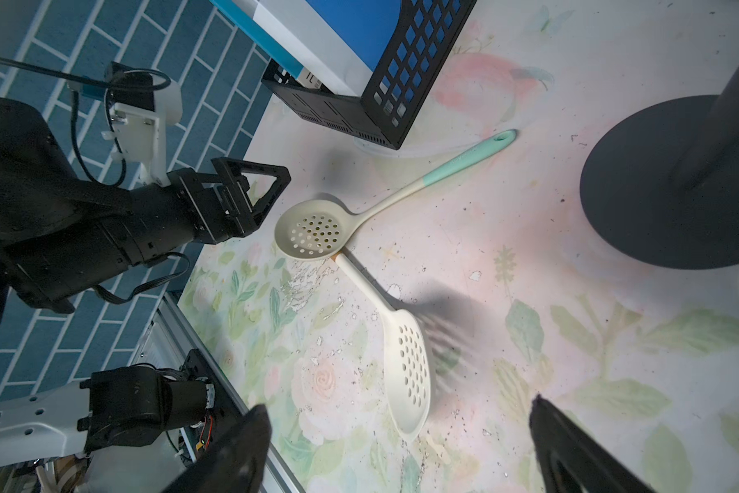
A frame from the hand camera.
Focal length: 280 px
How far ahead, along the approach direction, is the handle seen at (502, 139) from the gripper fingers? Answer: 26.9 centimetres
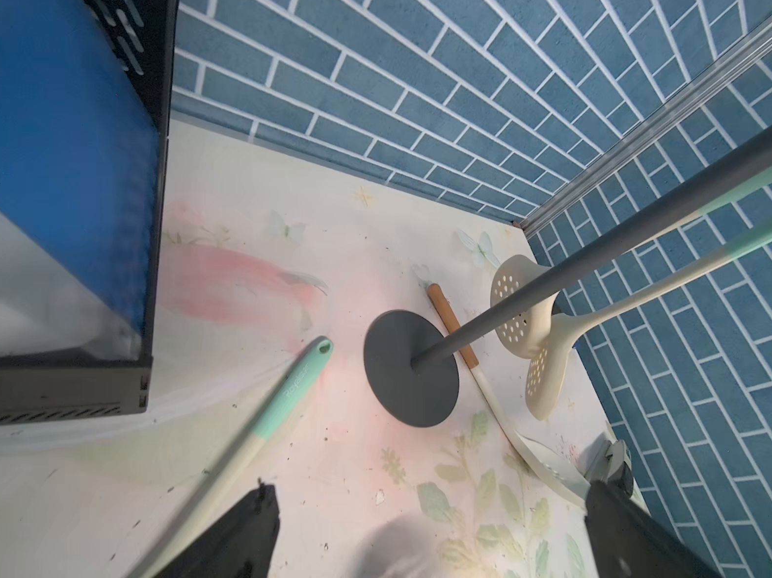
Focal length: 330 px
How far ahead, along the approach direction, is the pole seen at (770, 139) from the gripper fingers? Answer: 14.8 centimetres
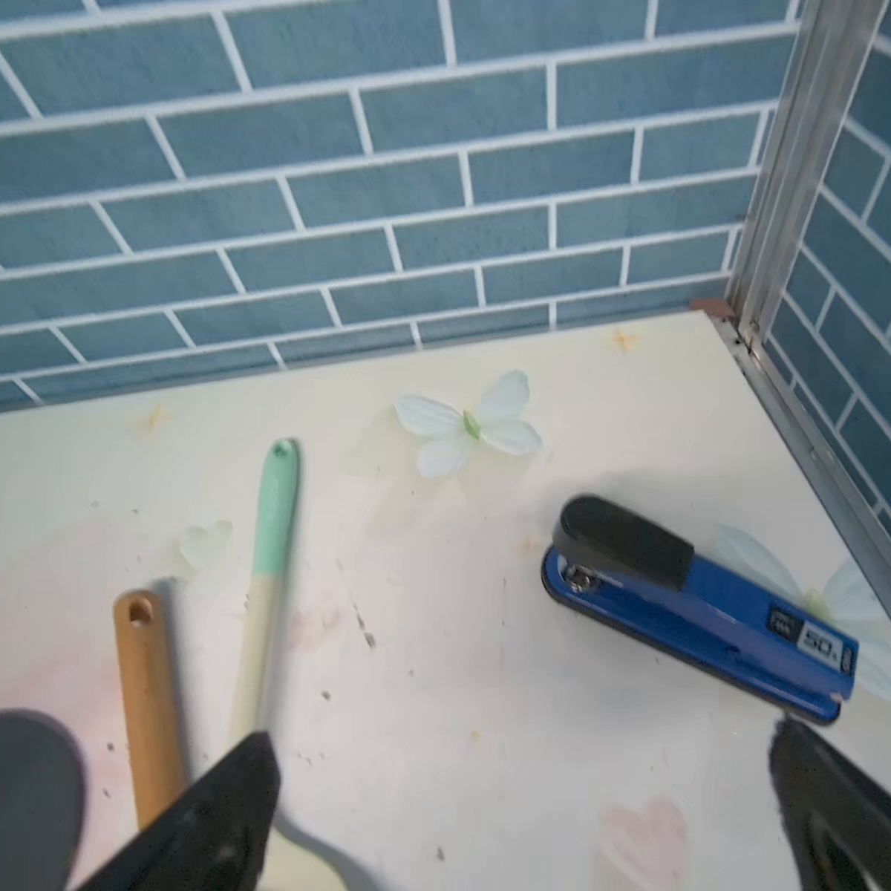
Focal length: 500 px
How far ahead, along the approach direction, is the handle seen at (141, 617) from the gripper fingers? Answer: 15.6 centimetres
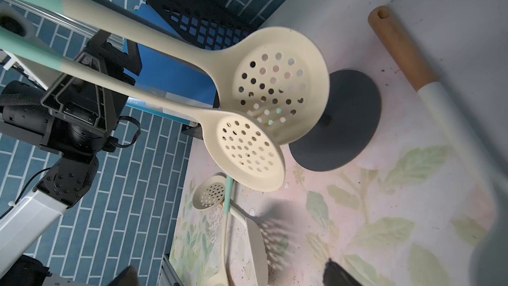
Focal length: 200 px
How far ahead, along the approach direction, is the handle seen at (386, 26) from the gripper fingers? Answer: 21.1 centimetres
